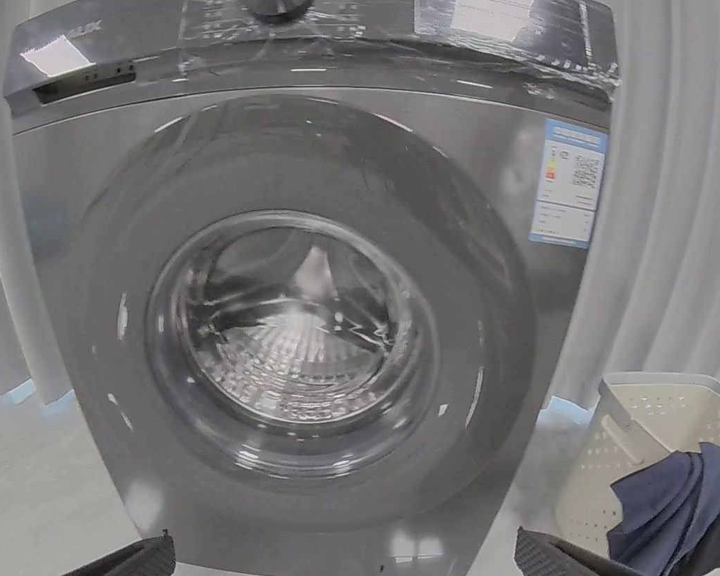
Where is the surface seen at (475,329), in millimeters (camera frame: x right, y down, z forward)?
(109, 38, 336)

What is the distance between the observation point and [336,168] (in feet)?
1.025

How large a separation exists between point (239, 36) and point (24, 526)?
0.983m

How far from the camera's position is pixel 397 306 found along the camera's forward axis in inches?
13.78

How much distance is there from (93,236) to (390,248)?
0.972 ft

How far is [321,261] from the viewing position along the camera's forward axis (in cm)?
34.4

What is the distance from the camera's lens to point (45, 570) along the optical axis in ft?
1.367

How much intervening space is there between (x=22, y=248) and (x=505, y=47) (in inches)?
47.29

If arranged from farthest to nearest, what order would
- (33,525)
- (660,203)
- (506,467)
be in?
(660,203), (33,525), (506,467)

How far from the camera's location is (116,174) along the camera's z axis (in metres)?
0.300

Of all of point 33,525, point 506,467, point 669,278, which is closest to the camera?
point 506,467

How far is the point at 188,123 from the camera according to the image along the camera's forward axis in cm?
29.0

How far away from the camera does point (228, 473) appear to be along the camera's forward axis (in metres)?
0.414

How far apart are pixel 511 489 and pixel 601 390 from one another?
0.349 metres

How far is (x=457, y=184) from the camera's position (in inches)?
12.34

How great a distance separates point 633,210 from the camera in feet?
2.903

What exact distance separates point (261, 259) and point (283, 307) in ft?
0.176

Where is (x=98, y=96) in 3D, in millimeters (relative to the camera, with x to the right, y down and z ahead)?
(-233, -188, 274)

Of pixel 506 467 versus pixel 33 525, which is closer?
pixel 506 467

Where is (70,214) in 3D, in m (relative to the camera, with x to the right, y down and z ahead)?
(-0.290, -0.087, 0.310)

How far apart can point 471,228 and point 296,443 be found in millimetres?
316

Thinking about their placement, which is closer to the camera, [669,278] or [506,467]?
[506,467]

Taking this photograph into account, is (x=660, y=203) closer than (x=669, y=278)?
Yes
